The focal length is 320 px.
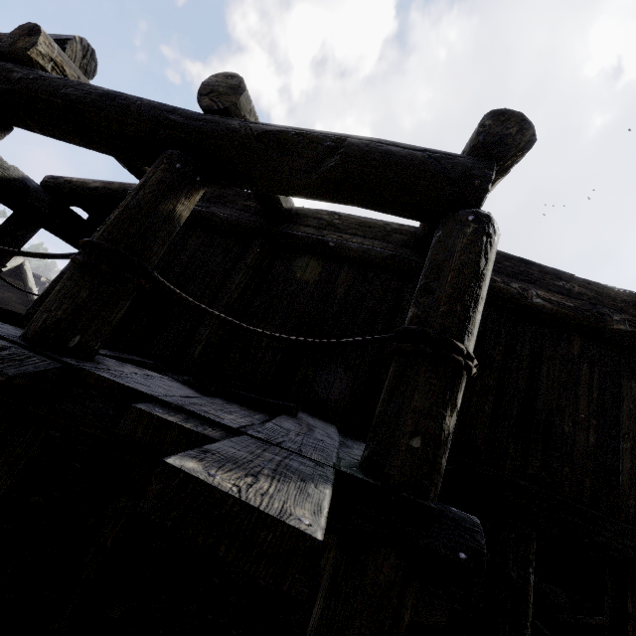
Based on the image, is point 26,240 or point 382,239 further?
point 26,240

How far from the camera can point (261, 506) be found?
88 centimetres

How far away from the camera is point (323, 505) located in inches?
42.0

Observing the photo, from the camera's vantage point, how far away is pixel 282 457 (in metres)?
1.41

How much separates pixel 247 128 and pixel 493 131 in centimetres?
178

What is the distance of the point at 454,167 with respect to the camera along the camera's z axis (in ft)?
7.11

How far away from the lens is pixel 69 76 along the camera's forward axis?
3.36 metres

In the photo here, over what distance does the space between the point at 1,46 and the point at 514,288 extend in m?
6.18

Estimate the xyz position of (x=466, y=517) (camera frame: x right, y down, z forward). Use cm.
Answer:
(75, 101, 161)

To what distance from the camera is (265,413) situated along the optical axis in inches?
101

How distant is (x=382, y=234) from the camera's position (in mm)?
4684

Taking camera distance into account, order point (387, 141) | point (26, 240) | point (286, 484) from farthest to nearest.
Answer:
1. point (26, 240)
2. point (387, 141)
3. point (286, 484)

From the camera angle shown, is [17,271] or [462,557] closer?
[462,557]

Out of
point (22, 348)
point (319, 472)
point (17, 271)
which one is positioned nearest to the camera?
point (319, 472)

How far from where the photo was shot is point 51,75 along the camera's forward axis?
285 cm

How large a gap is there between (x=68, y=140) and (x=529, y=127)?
153 inches

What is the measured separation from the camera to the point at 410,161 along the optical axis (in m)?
2.21

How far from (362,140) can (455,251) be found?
1.08 meters

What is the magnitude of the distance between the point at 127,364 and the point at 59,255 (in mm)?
1025

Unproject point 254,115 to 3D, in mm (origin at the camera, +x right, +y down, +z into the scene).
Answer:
(-582, -1864, 2932)

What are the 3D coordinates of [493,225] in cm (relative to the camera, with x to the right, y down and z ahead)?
(117, -62, 211)

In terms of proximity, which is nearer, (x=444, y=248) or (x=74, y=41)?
(x=444, y=248)

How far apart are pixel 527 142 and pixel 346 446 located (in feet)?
8.60
